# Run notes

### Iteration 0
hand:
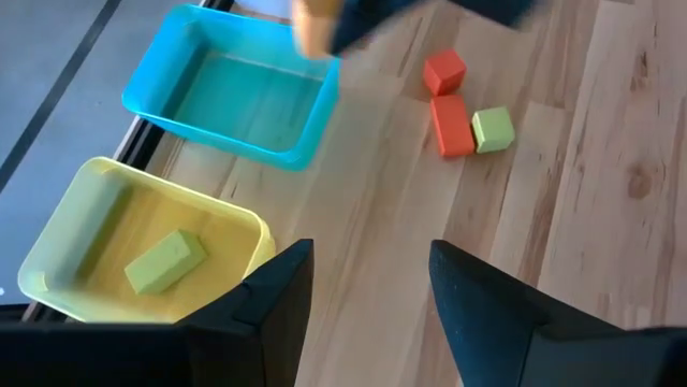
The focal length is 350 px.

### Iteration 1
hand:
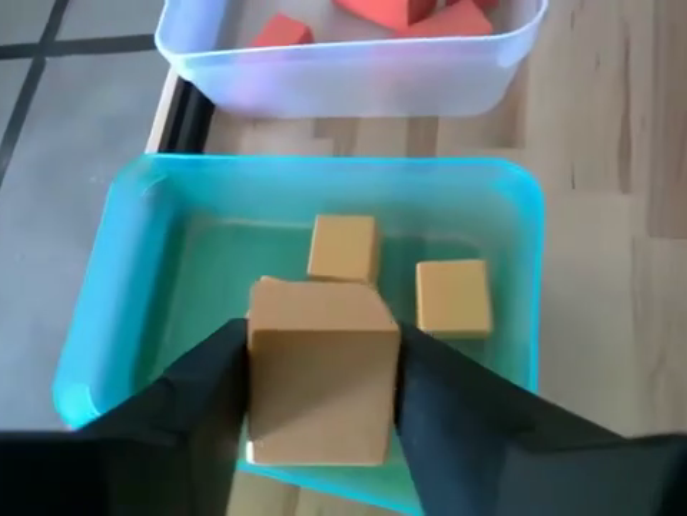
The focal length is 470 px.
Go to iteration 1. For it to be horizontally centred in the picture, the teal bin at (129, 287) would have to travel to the right.
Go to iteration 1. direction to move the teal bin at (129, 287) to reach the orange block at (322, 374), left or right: right
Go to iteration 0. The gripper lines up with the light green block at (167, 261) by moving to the left.
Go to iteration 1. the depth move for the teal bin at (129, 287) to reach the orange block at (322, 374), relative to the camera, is closer
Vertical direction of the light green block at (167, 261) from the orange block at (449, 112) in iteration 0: down
